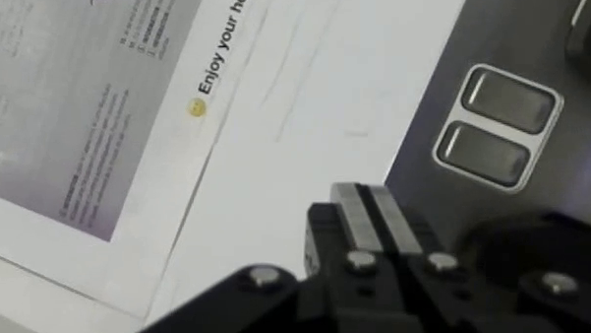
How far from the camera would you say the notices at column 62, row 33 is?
~21.9 centimetres.

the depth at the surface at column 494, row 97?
~21.6 centimetres.

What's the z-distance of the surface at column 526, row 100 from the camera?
~21.5 centimetres.

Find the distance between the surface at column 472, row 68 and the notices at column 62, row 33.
~13.3 centimetres.

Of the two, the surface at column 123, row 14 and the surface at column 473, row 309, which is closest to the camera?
The surface at column 473, row 309.

